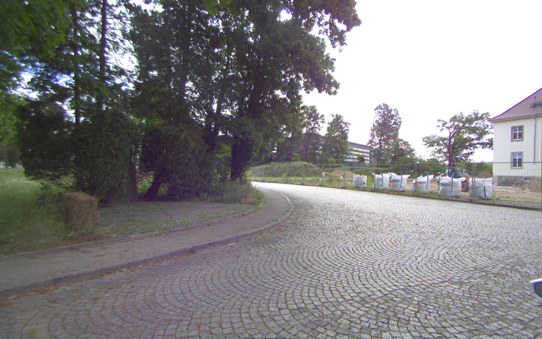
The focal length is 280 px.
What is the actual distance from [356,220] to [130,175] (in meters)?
9.46

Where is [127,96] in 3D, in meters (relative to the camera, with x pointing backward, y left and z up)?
(-10.73, 5.63, 2.79)

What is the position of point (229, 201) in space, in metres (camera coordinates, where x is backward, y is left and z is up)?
(-11.98, 1.90, -1.25)

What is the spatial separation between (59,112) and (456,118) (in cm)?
9068

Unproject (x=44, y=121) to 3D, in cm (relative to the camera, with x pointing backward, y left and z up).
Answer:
(-873, 719, 150)

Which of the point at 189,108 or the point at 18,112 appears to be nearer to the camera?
the point at 18,112

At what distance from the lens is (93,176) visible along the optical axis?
9012mm

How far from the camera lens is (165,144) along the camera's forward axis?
11564mm

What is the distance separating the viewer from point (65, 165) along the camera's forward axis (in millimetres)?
8685

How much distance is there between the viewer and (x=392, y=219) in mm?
8689

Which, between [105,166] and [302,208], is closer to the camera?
[105,166]

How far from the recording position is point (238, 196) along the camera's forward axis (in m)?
12.8

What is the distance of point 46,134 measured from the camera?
8801 mm

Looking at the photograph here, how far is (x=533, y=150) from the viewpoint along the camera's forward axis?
3951cm

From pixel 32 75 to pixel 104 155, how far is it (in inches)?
120

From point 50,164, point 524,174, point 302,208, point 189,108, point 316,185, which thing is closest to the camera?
point 50,164

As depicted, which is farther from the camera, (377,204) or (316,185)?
(316,185)

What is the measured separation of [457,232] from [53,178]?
11726 millimetres

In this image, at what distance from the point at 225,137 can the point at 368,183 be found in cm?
1435

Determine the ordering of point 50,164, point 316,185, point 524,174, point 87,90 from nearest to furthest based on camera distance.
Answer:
point 87,90
point 50,164
point 316,185
point 524,174

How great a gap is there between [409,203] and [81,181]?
1286cm

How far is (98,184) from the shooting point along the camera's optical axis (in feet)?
29.6

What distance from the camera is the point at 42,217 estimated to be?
20.2 ft
